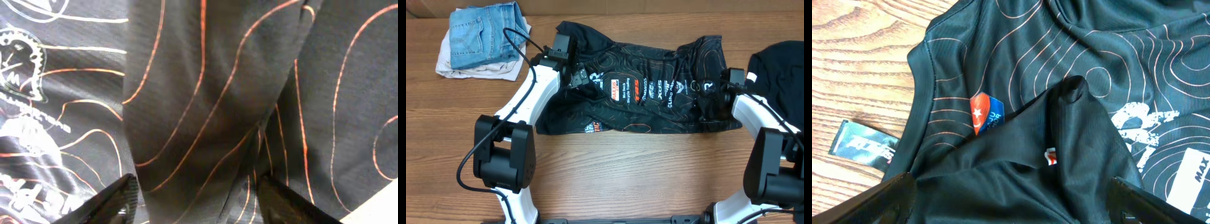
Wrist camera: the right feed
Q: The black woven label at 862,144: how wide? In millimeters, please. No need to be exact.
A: 29 millimetres
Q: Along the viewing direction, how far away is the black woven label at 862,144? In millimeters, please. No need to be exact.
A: 153 millimetres
